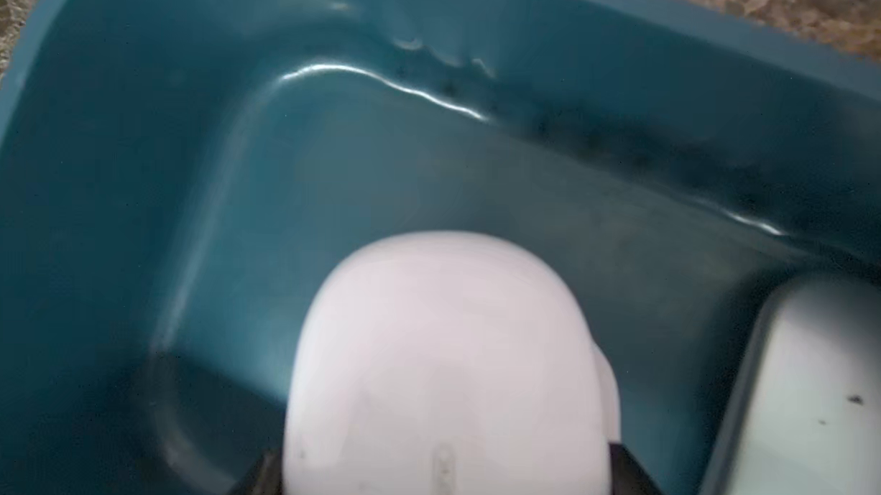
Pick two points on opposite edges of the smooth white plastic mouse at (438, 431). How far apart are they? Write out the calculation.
Real size ≈ 5.6 cm
Opposite edges: (285, 430), (607, 434)
Size in pixels = √((607 - 285)² + (434 - 430)²) = 322 px
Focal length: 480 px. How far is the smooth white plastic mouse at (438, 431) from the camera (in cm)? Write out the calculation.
Depth = focal length × real size / size in pixels = 480 × 5.6 / 322 = 8.3 cm
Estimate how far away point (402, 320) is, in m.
0.083
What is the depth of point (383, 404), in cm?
8.0
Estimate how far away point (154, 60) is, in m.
0.120
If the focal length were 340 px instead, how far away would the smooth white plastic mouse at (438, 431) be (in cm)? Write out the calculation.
Depth = focal length × real size / size in pixels = 340 × 5.6 / 322 = 5.9 cm
